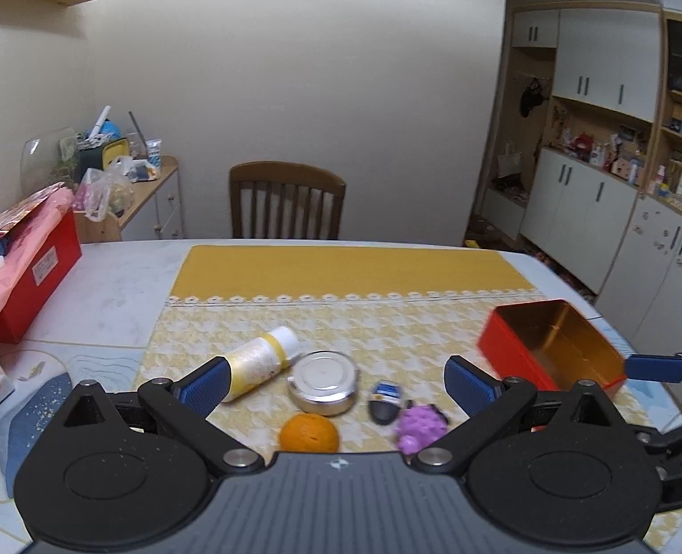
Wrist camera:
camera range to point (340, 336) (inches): 17.3
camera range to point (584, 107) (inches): 70.3
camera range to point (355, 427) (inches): 12.5
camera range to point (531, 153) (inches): 103.6
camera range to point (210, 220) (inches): 49.4
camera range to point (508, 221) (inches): 107.7
